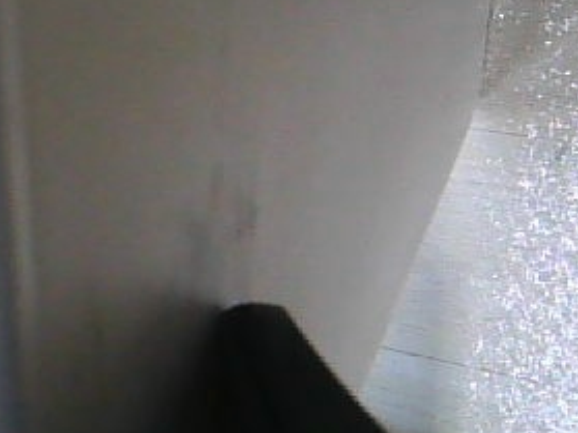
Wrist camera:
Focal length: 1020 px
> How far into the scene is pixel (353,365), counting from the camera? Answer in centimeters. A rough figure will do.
Roughly 19 cm
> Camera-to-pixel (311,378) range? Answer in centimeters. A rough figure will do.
Roughly 10 cm
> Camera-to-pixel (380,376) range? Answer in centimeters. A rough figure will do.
Roughly 62 cm
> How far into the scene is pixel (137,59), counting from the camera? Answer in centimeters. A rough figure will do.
Roughly 8 cm
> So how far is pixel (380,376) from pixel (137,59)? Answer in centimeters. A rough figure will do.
Roughly 55 cm
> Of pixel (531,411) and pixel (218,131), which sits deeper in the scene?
Pixel (531,411)
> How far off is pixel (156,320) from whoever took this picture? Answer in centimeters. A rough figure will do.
Roughly 9 cm
